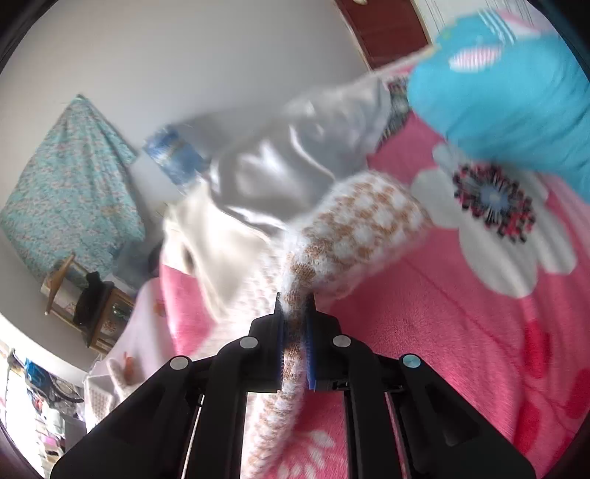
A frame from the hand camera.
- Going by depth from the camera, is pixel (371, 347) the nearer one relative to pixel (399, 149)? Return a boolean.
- true
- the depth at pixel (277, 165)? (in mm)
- around 289 millimeters
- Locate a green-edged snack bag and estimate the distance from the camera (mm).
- I can't see the green-edged snack bag here.
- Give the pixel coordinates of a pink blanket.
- (461, 332)
